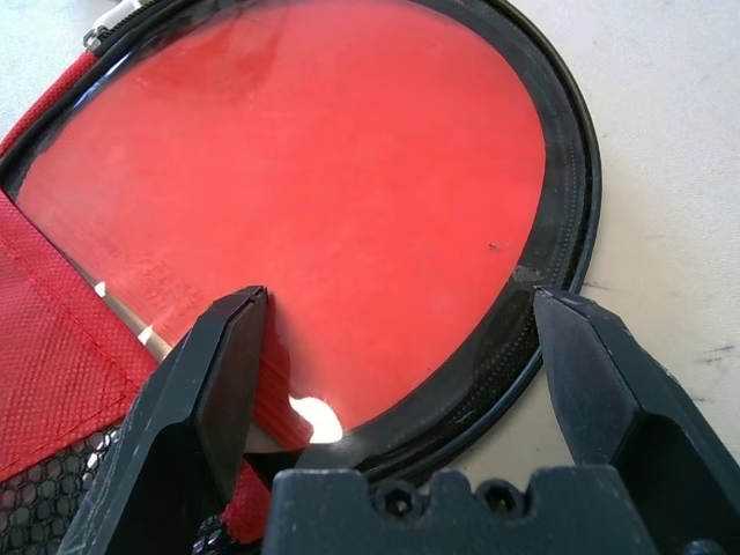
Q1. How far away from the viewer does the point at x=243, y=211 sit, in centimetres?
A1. 13.4

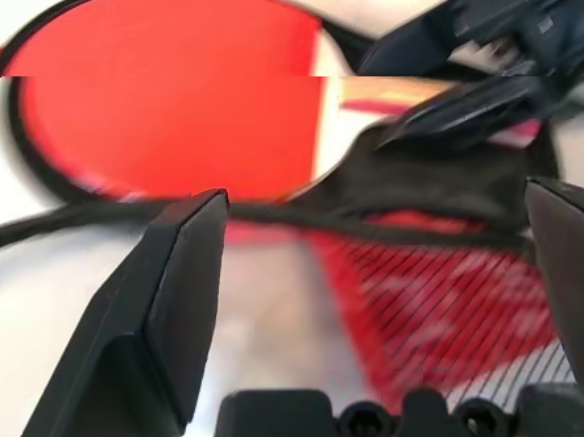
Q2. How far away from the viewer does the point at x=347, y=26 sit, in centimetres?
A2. 30.8

